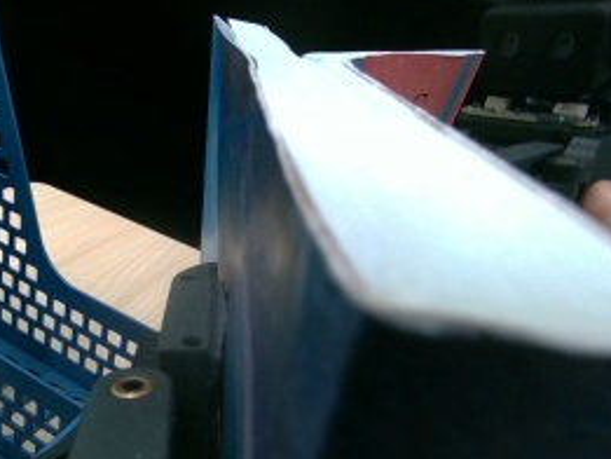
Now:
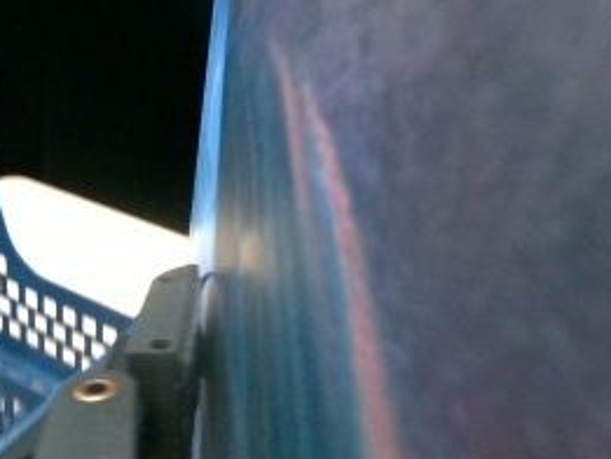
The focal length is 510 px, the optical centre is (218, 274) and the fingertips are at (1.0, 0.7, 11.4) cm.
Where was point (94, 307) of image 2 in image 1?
[120, 318]
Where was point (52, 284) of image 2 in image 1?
[81, 294]
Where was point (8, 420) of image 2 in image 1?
[35, 421]
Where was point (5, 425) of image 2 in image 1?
[33, 426]
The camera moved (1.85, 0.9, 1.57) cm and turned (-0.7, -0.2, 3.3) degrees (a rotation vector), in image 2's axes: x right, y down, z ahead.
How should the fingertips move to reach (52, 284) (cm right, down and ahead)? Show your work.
Match in image 1: (81, 294)
Lens distortion: small
Without the rotation = (81, 294) rotated by (0.7, 0.2, -3.3) degrees = (84, 296)
Disparity in x = 84 − 52 = 32 px
Pixels from centre = 84 − 218 = -134 px
Depth = (focal length × move right − pixels from centre × move ahead) / disparity = (510 × 1.85 − (-134) × 1.57) / 32 = (943.5 − (-210.38)) / 32 = 1153.88 / 32 = 36.1 cm
Right of the camera = (x − centre x) × depth / focal length = (52 − 218) × 36.1 / 510 = -11.8 cm
Down from the camera = (y − centre y) × depth / focal length = (284 − 274) × 36.1 / 510 = 0.7 cm
From the fingertips = (right, down, depth) − fingertips = (-11.8, 0.7, 36.1) − (1.0, 0.7, 11.4) = (-12.8, 0.0, 24.7) cm
Would closing now pinch that exact spot? no
